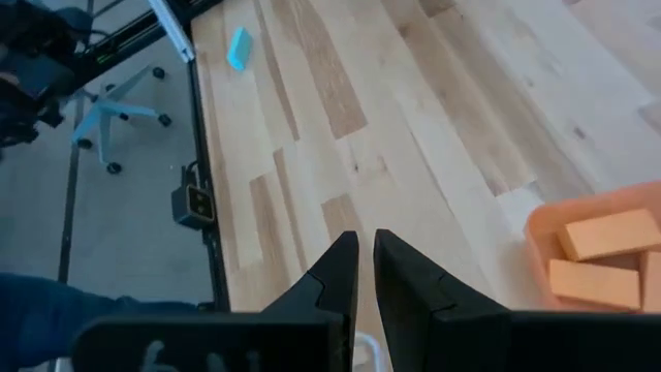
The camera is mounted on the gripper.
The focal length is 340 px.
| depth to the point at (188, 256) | 1515 millimeters. |
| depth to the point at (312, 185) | 420 millimeters. |
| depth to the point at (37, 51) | 625 millimeters. |
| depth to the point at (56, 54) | 645 millimeters. |
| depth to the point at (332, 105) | 456 millimeters. |
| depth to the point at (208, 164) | 495 millimeters. |
